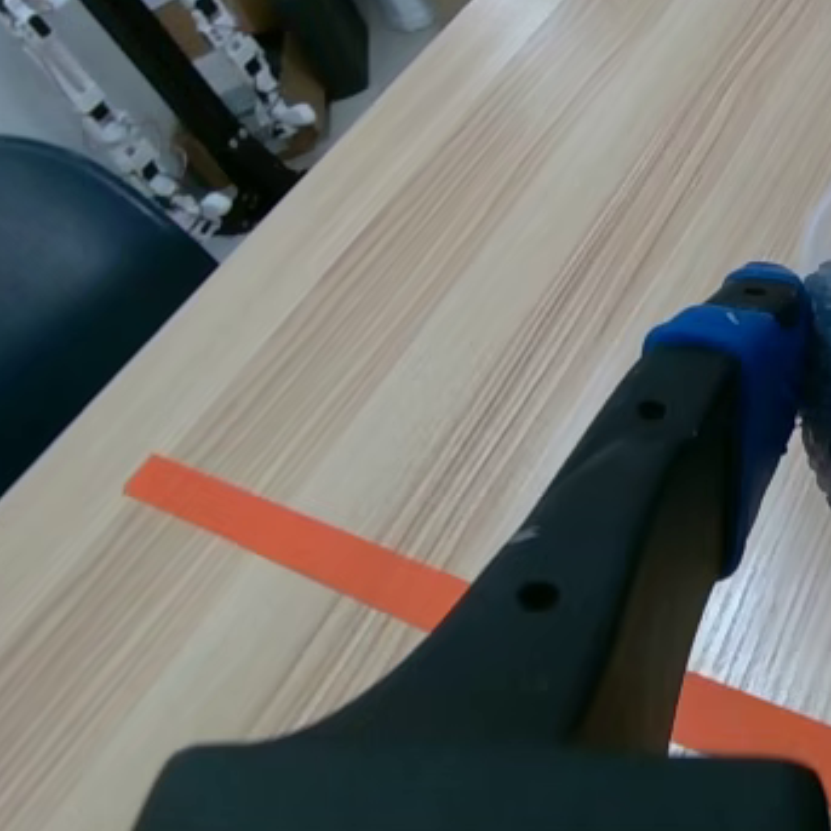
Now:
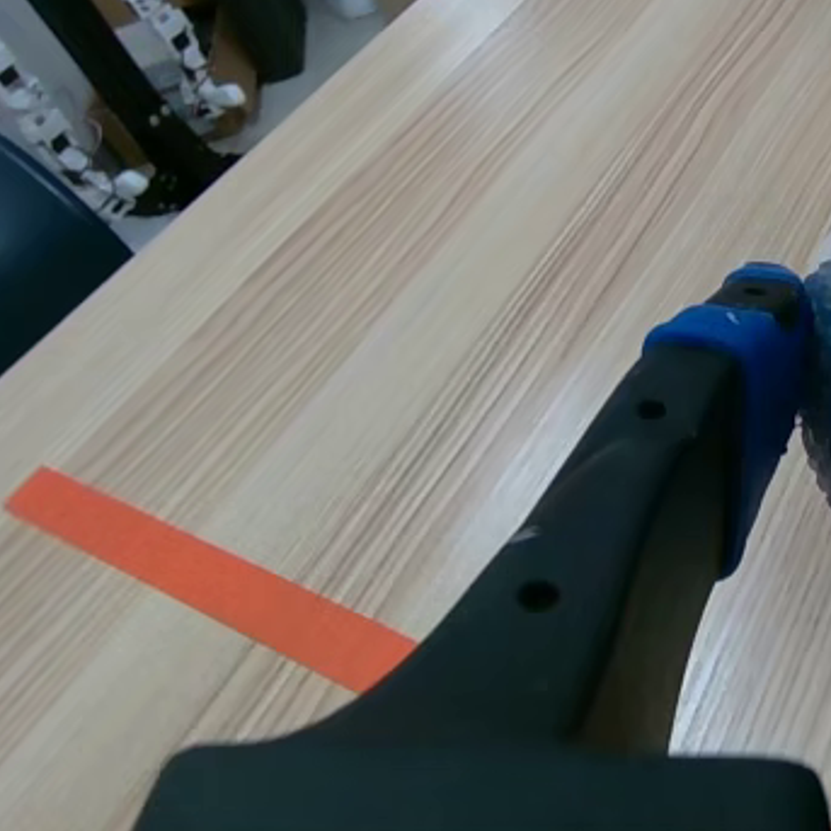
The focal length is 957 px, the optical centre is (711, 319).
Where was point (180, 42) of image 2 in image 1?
[252, 67]
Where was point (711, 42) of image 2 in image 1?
[732, 30]
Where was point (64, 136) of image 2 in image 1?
[153, 165]
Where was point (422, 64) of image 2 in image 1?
[467, 71]
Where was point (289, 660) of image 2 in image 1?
[371, 608]
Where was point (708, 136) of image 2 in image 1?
[731, 120]
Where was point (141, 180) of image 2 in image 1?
[225, 201]
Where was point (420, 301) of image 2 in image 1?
[473, 289]
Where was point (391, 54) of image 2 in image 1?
[438, 64]
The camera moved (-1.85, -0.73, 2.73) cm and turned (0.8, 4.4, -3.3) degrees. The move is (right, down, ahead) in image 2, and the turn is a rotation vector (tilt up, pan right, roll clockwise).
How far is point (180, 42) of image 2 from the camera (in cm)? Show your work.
Same point in image 1: (252, 67)
Lens distortion: small
Corrected for the turn = (252, 67) rotated by (-0.8, -4.4, 3.3) degrees = (176, 42)
Disparity in x = 176 - 180 = -4 px, too small to triangulate
Estimated depth ≈ 181.4 cm
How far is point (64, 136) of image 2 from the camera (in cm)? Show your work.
Same point in image 1: (153, 165)
Lens distortion: too large to triangulate
Estimated depth ≈ 163.6 cm
